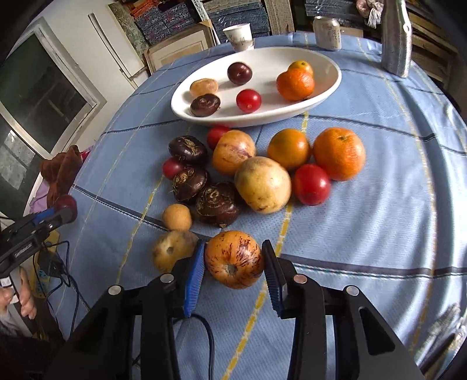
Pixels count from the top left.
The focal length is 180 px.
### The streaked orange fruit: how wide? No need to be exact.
4 centimetres

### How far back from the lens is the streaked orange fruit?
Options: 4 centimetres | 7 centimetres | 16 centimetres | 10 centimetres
10 centimetres

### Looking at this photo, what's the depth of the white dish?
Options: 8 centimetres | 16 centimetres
16 centimetres

